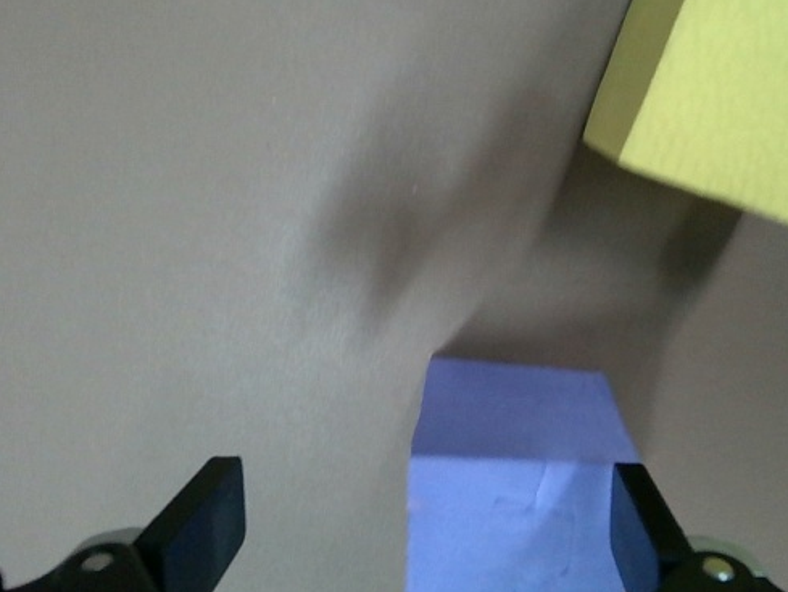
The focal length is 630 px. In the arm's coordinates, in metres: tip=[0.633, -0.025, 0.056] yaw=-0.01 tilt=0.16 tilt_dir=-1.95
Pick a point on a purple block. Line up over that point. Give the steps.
Purple block: pixel (511, 508)
Spot straight below the gripper: (429, 486)
Gap right in the picture ≈ 0.022 m
Gap up in the picture ≈ -0.008 m
Picture right, in the arm's axes = (cos(yaw), sin(yaw)) = (cos(-0.01), sin(-0.01)) = (1.000, -0.010)
Picture up, in the arm's axes = (-sin(yaw), cos(yaw)) = (0.010, 1.000)
Move = gap right * picture right + gap up * picture up = 0.022 * (1.000, -0.010) + (-0.008) * (0.010, 1.000) = (0.022, -0.008) m
Goal = tip + move = (0.633, -0.025) + (0.022, -0.008) = (0.655, -0.033) m
Distance to move = sqrt(0.022^2 + (-0.008)^2) = 0.023 m
Lined up before the move (within 0.02 m)? 0.023 >= 0.02, so no
